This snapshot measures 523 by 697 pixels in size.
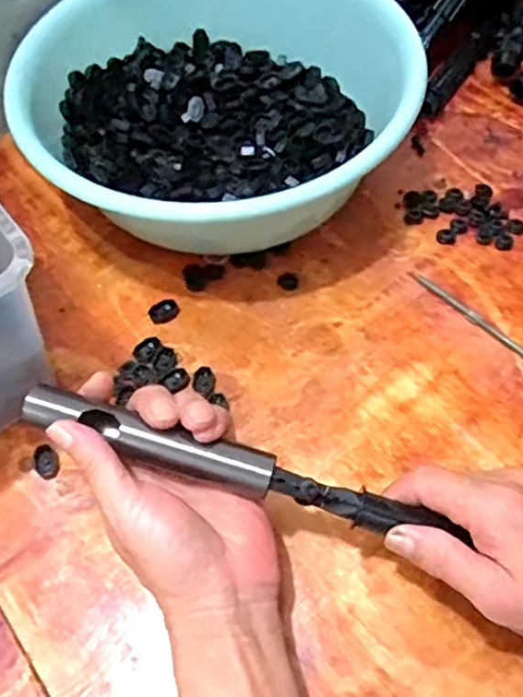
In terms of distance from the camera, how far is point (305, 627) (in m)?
0.361

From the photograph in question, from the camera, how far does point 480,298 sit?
478mm

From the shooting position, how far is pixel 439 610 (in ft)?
1.196

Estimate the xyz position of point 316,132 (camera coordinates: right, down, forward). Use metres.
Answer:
(0.047, -0.182, 0.554)

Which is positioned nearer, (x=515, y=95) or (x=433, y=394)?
(x=433, y=394)

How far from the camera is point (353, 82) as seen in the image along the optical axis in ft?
1.853

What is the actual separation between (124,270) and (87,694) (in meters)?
0.301

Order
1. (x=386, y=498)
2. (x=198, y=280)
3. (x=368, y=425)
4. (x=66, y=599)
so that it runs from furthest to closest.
(x=198, y=280), (x=368, y=425), (x=66, y=599), (x=386, y=498)

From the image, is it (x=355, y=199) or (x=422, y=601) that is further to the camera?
(x=355, y=199)

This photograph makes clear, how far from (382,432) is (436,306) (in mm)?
113

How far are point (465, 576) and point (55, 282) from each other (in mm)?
368

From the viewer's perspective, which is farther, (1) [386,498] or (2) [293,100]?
(2) [293,100]

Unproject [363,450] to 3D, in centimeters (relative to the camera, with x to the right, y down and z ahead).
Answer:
(6.7, 6.7, 41.9)

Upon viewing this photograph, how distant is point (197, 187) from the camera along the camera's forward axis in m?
0.512

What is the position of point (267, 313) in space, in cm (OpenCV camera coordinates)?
(0.4, -2.6, 48.0)

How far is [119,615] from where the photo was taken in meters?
0.378

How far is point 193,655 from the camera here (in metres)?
0.308

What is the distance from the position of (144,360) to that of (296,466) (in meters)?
0.132

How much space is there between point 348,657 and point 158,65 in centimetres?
50.4

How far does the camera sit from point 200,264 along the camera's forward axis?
19.97 inches

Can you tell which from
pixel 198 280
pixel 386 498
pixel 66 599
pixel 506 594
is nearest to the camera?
pixel 506 594

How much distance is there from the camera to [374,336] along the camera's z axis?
467 millimetres

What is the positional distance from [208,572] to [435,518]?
121 millimetres
